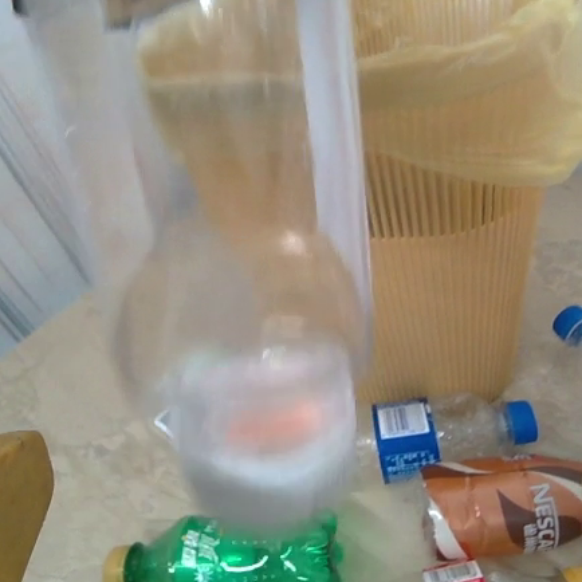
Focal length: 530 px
Which side edge of the image does the brown-labelled bottle seen at [511, 512] manage to be nearer to than the green bottle seen at [243, 555], right or left? Answer: Right
Counting pixel columns from the left edge, does the brown-labelled bottle seen at [511, 512] sit in a higher-numbered column than the green bottle seen at [243, 555]? Answer: Yes
Would packing the small blue-labelled bottle seen at [444, 423] away shrink the tally of items right of the gripper in the camera's view? Answer: Yes
